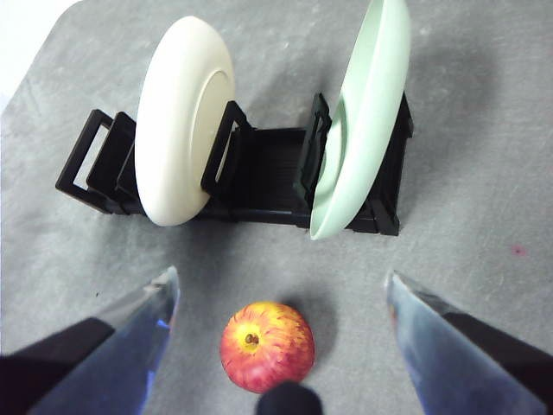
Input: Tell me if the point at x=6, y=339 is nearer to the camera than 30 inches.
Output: Yes
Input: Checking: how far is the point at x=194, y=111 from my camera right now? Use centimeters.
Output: 31.9 centimeters
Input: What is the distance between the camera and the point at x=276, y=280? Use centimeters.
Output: 38.5 centimeters
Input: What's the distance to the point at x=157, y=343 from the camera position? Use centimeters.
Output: 11.2 centimeters
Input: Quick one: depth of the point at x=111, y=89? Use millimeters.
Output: 665 millimeters
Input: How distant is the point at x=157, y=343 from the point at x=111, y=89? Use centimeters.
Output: 65.3 centimeters
